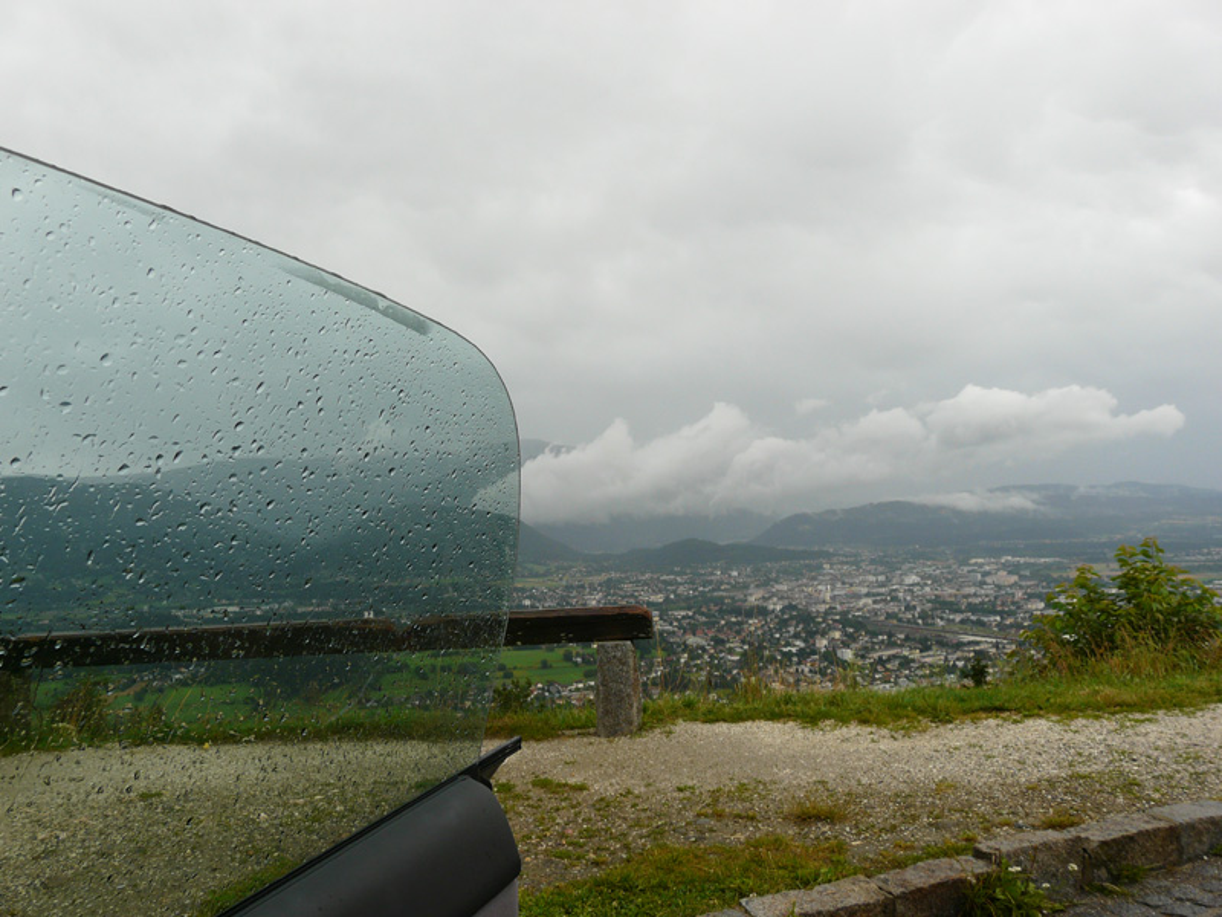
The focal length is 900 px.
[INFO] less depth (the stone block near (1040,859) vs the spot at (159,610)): the spot at (159,610)
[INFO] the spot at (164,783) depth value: 159 centimeters
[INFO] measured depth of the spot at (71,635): 151 centimeters
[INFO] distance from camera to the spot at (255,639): 169 centimeters
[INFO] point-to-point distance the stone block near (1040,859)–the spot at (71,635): 335 centimeters
